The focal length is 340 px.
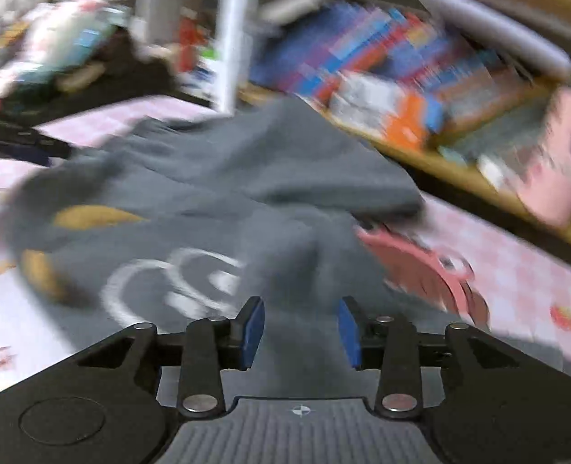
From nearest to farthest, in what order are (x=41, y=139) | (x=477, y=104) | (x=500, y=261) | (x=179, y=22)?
(x=41, y=139), (x=500, y=261), (x=477, y=104), (x=179, y=22)

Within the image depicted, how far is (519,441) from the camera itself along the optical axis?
38 millimetres

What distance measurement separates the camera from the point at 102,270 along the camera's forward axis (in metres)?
0.227

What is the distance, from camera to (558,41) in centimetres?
32.4

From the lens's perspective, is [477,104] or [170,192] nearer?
[170,192]

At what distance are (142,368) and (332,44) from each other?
56.3 centimetres

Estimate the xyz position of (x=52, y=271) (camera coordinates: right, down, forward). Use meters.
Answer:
(-0.159, 0.028, 0.191)

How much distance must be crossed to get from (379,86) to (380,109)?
33 millimetres

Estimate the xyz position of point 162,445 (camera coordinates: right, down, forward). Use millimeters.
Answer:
(-20, 35, 45)

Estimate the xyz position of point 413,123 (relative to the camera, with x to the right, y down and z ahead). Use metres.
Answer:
(0.176, -0.149, 0.428)

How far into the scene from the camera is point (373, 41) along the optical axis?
45.9cm

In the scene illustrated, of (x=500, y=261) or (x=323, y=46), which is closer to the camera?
(x=500, y=261)

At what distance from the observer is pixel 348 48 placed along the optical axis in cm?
48.8

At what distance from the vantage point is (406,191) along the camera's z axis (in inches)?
12.42

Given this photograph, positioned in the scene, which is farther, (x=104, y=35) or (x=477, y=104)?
(x=104, y=35)

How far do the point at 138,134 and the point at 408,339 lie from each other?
0.441m

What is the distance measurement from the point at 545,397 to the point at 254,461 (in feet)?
0.185

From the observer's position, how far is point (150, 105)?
60.2cm

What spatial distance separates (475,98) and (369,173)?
0.245 metres

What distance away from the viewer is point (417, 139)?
434mm

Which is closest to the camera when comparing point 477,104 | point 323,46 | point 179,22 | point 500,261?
point 500,261

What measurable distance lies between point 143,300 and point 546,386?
0.219 m

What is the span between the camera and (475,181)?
0.394 m
